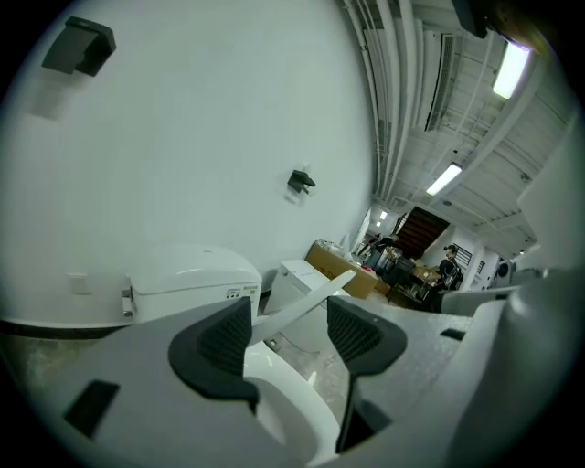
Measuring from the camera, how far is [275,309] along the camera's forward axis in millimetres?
957

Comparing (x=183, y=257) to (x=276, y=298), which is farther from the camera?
(x=276, y=298)

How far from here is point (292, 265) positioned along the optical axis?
3.369 ft

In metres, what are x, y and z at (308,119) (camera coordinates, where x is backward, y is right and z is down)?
(-0.674, 0.101, -0.657)

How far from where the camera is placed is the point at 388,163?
209.3 centimetres

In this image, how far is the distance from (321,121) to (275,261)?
1091 millimetres

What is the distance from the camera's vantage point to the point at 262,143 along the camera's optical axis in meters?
0.55

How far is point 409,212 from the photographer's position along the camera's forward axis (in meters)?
3.60

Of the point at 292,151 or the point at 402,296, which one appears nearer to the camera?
the point at 292,151

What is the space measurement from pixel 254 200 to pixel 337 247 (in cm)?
153.4

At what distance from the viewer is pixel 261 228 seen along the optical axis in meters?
0.81

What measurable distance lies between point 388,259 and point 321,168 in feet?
12.98

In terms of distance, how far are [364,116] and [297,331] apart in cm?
222.0

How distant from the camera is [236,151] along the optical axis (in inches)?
19.04

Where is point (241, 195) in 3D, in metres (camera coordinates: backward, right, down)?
(-0.603, -0.228, -0.166)

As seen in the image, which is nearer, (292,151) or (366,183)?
(292,151)

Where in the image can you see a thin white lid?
(306,305)

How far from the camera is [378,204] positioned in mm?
4401
